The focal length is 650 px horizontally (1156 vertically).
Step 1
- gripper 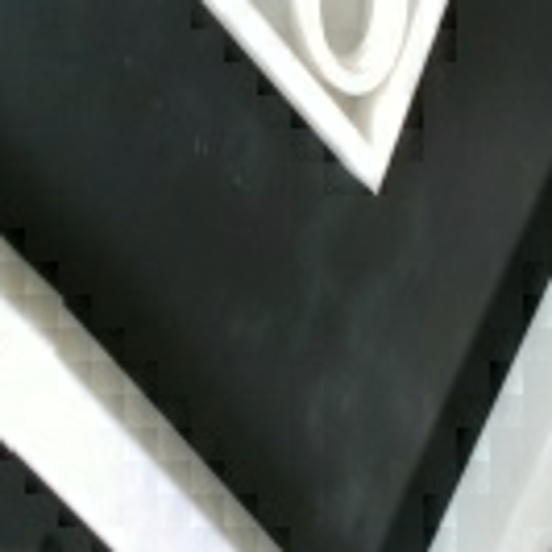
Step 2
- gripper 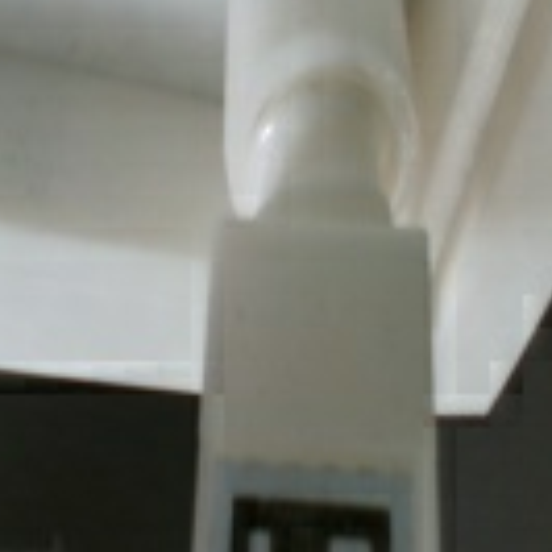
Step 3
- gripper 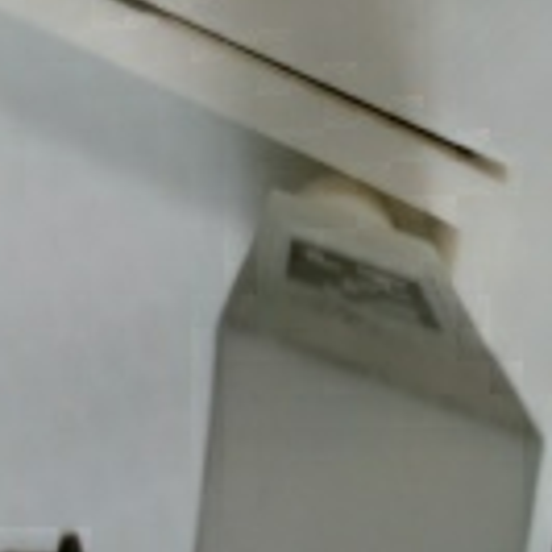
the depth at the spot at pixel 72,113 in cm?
15.1 centimetres.
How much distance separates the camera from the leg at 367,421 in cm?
6.1 centimetres.
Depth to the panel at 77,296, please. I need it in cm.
15.6 centimetres.
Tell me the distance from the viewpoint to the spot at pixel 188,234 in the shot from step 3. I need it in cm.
15.2 centimetres.
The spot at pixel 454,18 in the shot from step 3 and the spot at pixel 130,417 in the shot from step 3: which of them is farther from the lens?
The spot at pixel 130,417 in the shot from step 3.
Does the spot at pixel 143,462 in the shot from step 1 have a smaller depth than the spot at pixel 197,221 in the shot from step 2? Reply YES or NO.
NO.
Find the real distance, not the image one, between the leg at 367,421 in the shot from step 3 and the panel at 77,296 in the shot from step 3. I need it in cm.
11.0 centimetres.
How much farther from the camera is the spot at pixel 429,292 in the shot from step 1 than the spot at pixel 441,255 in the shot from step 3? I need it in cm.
12.4 centimetres.
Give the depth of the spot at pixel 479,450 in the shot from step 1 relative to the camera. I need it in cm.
26.0 centimetres.
